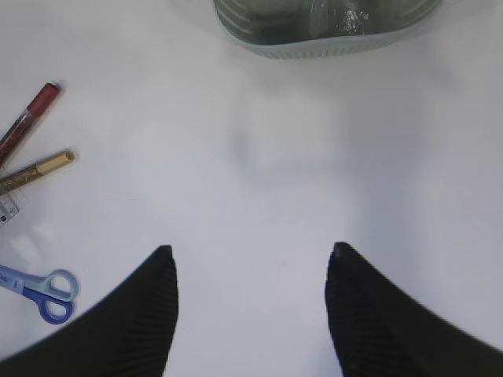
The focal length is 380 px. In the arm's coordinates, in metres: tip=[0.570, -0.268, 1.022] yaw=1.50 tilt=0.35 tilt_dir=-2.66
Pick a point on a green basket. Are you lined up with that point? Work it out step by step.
Green basket: at (330, 31)
Spot straight below the gripper: (292, 170)
Offset right in the picture ≈ 0.029 m
Offset up in the picture ≈ 0.117 m
Picture right, in the arm's axes = (cos(yaw), sin(yaw)) = (cos(1.50), sin(1.50)) = (0.071, 0.997)
Picture up, in the arm's axes = (-sin(yaw), cos(yaw)) = (-0.997, 0.071)
Move = offset right * picture right + offset up * picture up = 0.029 * (0.071, 0.997) + 0.117 * (-0.997, 0.071) = (-0.115, 0.037) m
New position = tip + move = (0.570, -0.268) + (-0.115, 0.037) = (0.455, -0.231) m
Length of the move = sqrt((-0.115)^2 + 0.037^2) = 0.121 m
Lined up (within 0.02 m)? 0.121 >= 0.02, so no
